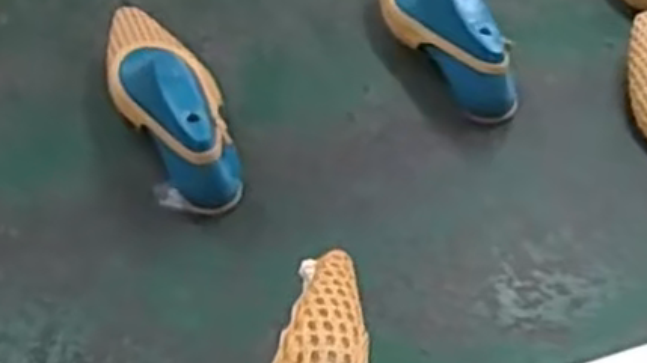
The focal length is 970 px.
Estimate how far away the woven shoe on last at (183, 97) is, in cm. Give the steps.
Edge pixels: (123, 5), (222, 213)
Real size ~ 19.6 cm
Size in the image = sqrt((222 - 123)**2 + (213 - 5)**2) = 230 px
Depth = focal length * real size / size in the image = 970 * 19.6 / 230 = 82.7 cm
